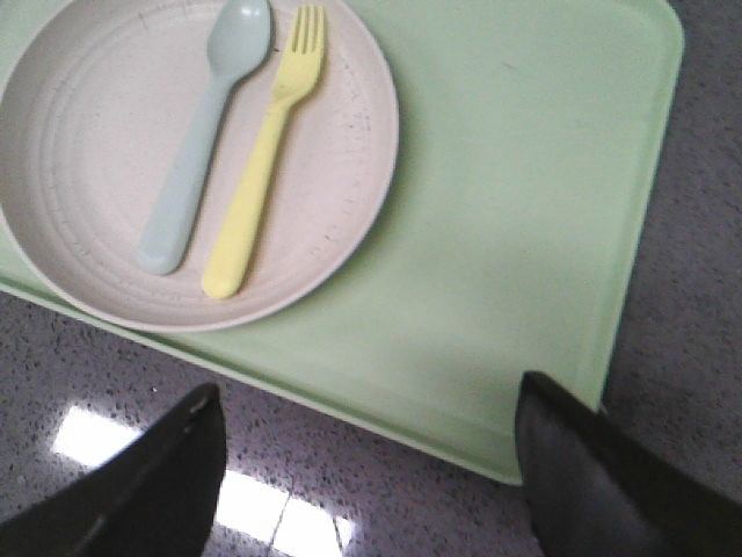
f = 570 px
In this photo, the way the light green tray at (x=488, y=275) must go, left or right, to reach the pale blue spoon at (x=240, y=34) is left.
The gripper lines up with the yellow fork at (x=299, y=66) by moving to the left.
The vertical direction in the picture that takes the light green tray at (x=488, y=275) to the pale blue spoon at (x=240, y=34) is up.
